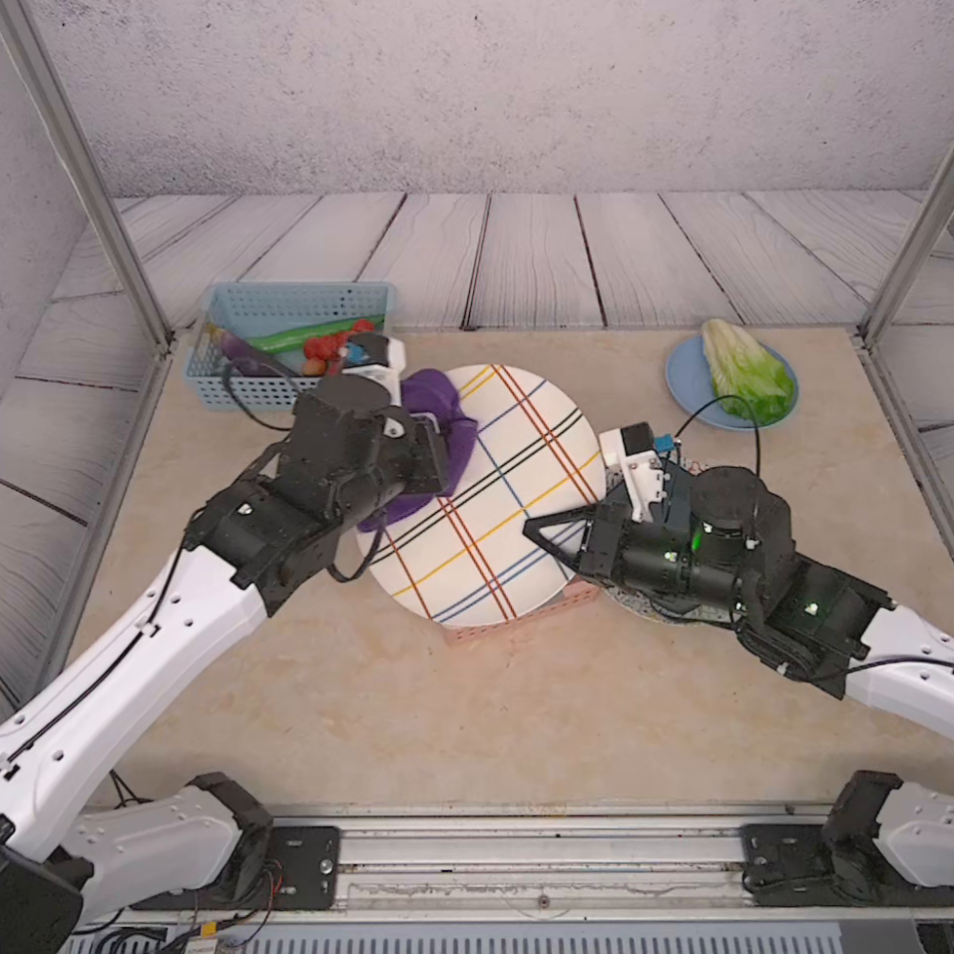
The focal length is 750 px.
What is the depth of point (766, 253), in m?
1.165
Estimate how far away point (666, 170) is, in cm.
105.3
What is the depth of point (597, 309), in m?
1.241
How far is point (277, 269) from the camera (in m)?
1.180
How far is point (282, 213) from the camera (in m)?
1.108
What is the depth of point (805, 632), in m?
0.531
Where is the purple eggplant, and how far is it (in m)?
(245, 358), 1.173 m
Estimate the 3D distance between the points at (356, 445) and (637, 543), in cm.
25.3
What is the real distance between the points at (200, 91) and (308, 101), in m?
0.138
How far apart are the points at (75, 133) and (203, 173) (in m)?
0.161
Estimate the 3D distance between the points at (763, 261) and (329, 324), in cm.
69.8
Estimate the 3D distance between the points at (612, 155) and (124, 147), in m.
0.665
